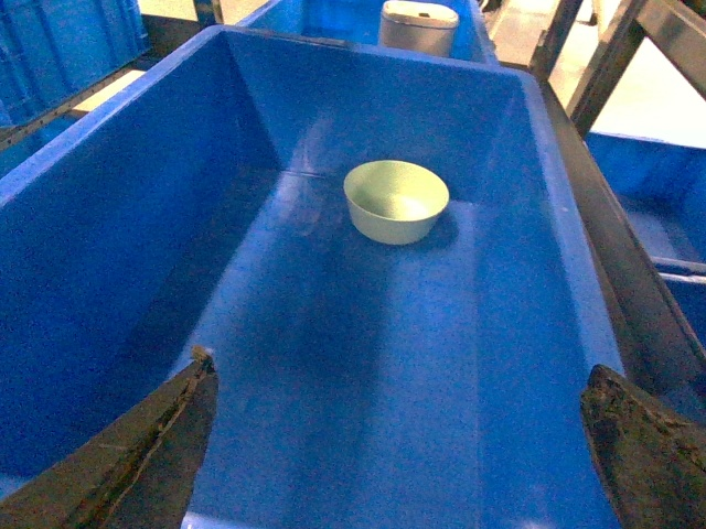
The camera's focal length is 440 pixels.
Q1. How far is the green bowl at (395, 202) from where the picture was taken?
A1. Estimated at 54.7 cm.

Q2. Any idea how far the point at (244, 252) is from the point at (620, 227)?
A2. That's roughly 47.0 cm.

Q3. What's the distance to the point at (128, 374) from the camera position?
A3. Roughly 36.1 cm from the viewpoint.

Q4. Report the depth value at the point at (19, 72).
A4. The point at (19, 72) sits about 61.3 cm away.

Q5. How far into the scene is the point at (191, 455), counting from the camera?
A5. Around 8.7 cm.

